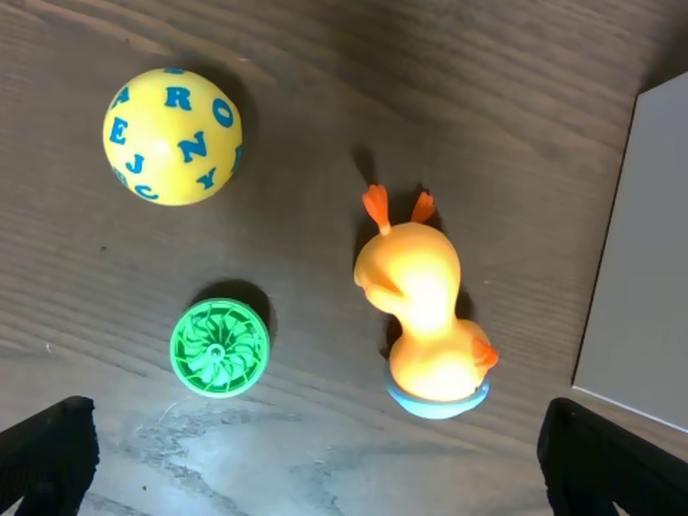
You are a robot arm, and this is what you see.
- Taking leftward in the camera view as positive, is the sideways position of the yellow ball minus that of the gripper positive or negative?
1. negative 2. positive
- 2. positive
- To set a sponge in the opposite half of the image from the green disc toy, should the robot put it in the right or left half?
1. left 2. right
- 2. right
- If this image were split down the middle into two tiles, which tile would hold the yellow ball, right or left?
1. right 2. left
- 2. left
